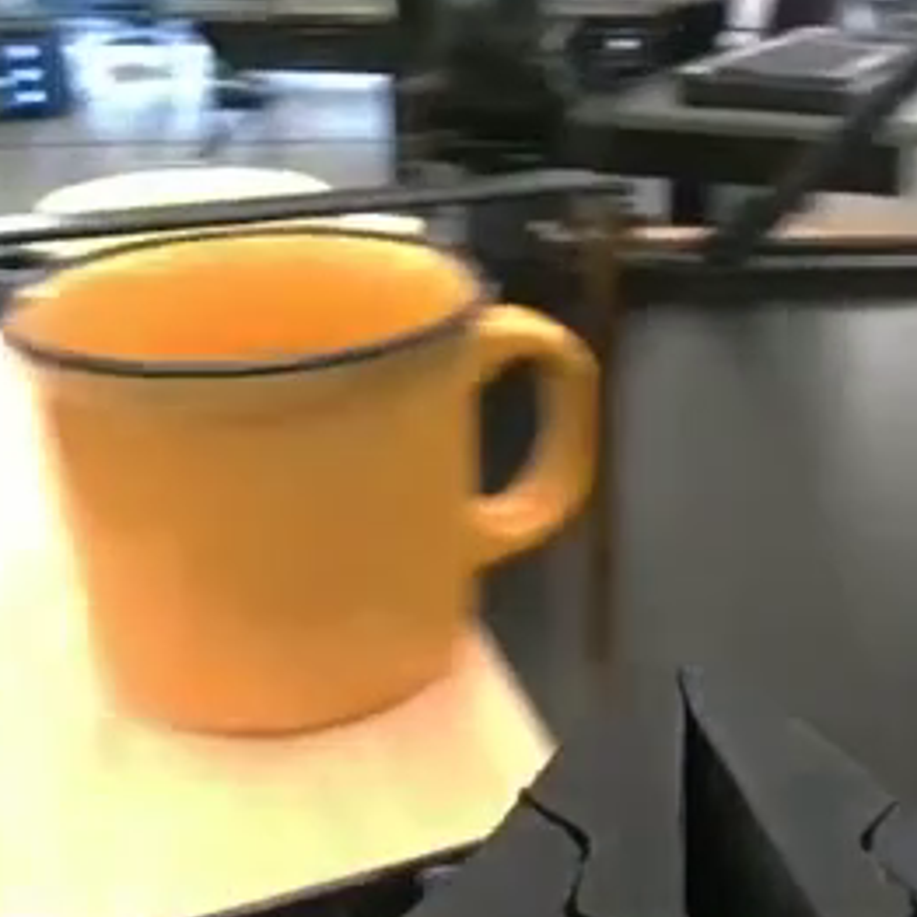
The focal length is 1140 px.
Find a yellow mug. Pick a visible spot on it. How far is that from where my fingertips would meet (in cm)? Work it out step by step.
Where the fingertips would meet: pixel (677, 716), depth: about 11.0 cm
Yellow mug: pixel (218, 537), depth: about 24.5 cm
Ahead = object depth - fingertip depth = 24.5 - 11.0 = 13.5 cm
Right of the fingertips: about -8.7 cm
Down from the fingertips: about -1.5 cm
Total distance = sqrt(ahead^2 + right^2 + down^2) = sqrt(13.5^2 + (-8.7)^2 + (-1.5)^2) = 16.1 cm
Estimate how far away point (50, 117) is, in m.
4.161
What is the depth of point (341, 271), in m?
0.297
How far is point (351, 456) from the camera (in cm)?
25.3
